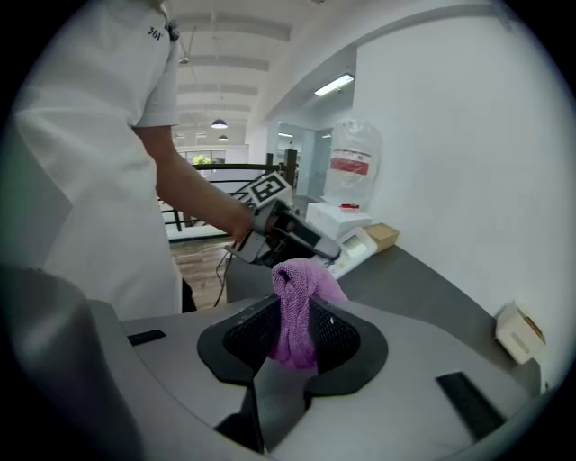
- further back: pixel <383, 281> or pixel <303, 122>: pixel <303, 122>
- pixel <288, 118> → pixel <271, 131> length: 0.7 metres
- range to pixel <301, 311>: 0.1 metres
- farther item, pixel <305, 133> vs pixel <201, 227>: pixel <305, 133>
- distance camera to pixel <271, 131>: 3.3 metres
